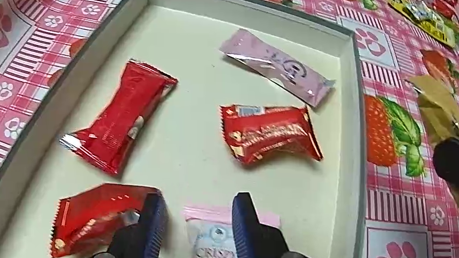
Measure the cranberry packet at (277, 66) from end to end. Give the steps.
True span ≈ 9.3 cm
Edges: (229, 37), (325, 95)
Apparent span = √((325 - 229)² + (95 - 37)²) = 112 px
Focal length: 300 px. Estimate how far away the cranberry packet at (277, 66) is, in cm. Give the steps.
Depth = focal length · true span / apparent span = 300 · 9.3 / 112 = 24.9 cm
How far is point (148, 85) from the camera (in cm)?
21.0
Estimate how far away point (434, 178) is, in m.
0.208
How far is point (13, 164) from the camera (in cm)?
15.8
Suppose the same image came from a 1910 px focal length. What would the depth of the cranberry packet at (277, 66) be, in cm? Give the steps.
Depth = focal length · true span / apparent span = 1910 · 9.3 / 112 = 158.6 cm
